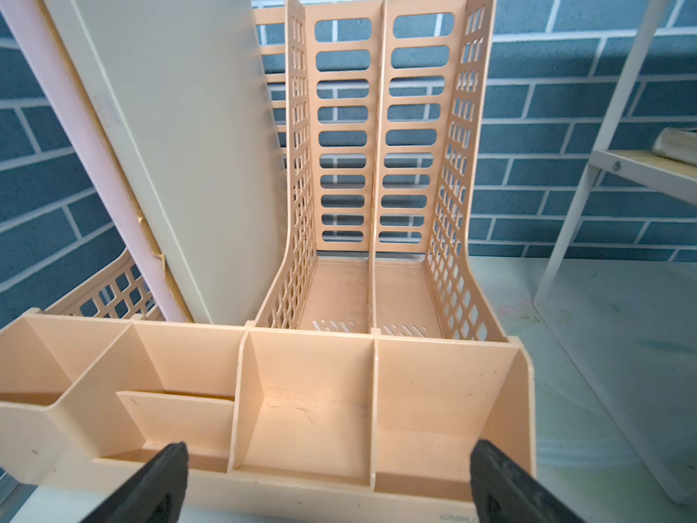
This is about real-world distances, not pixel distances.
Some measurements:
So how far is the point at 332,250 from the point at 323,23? 25.2 centimeters.
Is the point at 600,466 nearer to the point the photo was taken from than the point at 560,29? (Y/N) Y.
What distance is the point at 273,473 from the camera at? 16.8 centimeters.
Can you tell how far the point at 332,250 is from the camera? 43.5 centimeters.
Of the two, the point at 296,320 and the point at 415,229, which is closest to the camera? The point at 296,320.
